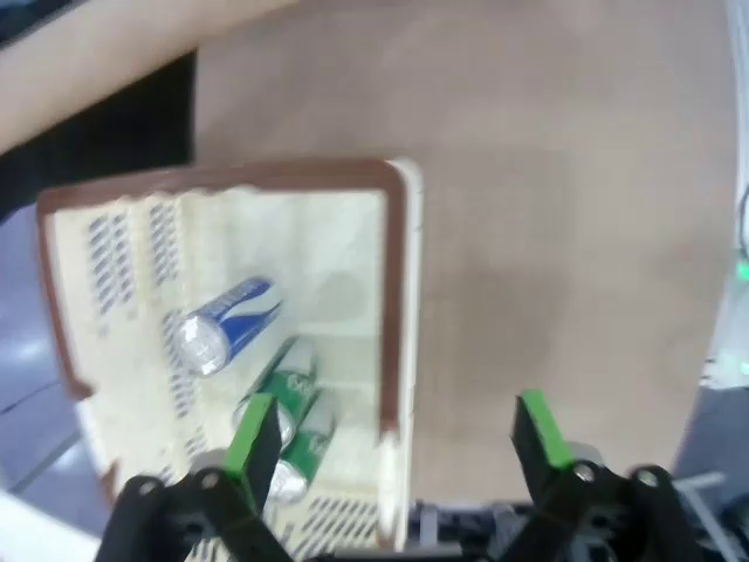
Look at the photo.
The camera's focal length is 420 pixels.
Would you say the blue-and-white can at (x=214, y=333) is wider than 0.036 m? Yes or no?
Yes.
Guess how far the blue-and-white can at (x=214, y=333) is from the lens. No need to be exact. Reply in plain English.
Its depth is about 0.31 m.
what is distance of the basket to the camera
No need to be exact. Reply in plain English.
I'd say 0.34 m.
